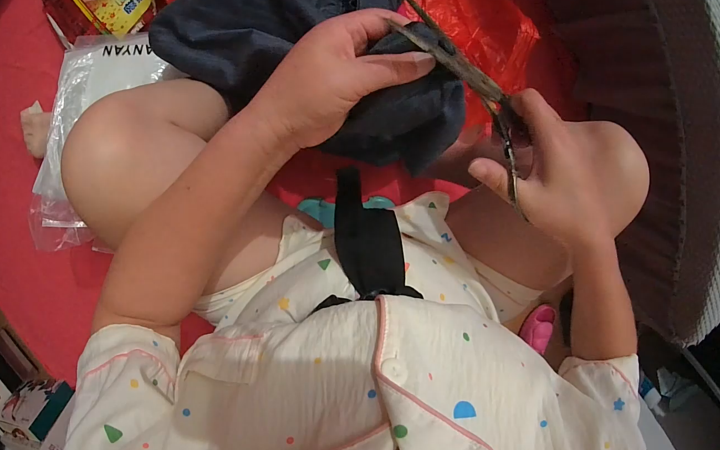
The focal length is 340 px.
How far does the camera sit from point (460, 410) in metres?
0.175

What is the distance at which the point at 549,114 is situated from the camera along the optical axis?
0.777ft

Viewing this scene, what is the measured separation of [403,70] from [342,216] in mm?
167

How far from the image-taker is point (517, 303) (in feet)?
1.331

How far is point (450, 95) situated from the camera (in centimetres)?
22.1

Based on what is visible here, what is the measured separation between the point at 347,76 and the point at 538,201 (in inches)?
6.75

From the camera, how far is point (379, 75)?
202 millimetres

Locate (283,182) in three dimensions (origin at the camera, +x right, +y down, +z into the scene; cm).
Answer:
(-15.9, -9.0, 70.1)

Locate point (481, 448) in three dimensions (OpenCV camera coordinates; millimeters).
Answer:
(68, 116, 143)

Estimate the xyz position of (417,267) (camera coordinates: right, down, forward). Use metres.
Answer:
(0.053, 0.039, 0.310)

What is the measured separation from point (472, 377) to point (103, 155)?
0.311 meters

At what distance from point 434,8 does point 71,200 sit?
0.703m

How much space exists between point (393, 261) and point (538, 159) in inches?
6.00

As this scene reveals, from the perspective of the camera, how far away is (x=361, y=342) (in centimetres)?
19.0

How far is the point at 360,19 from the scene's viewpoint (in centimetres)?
20.6

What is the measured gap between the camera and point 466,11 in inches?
23.43

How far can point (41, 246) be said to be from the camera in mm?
468

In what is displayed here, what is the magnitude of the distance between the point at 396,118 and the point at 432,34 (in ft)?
0.219
